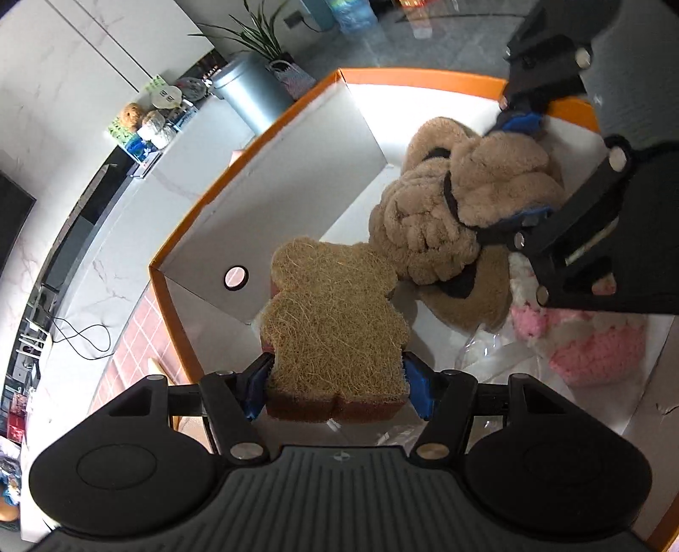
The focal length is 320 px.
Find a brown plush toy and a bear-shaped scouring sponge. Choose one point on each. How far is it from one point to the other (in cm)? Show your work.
Brown plush toy: at (449, 221), depth ~ 15.0 cm
Bear-shaped scouring sponge: at (335, 322), depth ~ 13.4 cm
Difference in the image plane ~ 7.4 cm
Depth difference = 15.0 - 13.4 = 1.6 cm
Distance = sqrt(difference in the image plane**2 + depth difference**2) = sqrt(7.4**2 + 1.6**2) = 7.6 cm
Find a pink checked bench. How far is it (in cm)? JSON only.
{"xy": [136, 344], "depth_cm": 34.3}
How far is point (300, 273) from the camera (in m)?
0.148
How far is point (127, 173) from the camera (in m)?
1.241
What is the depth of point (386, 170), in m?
0.277
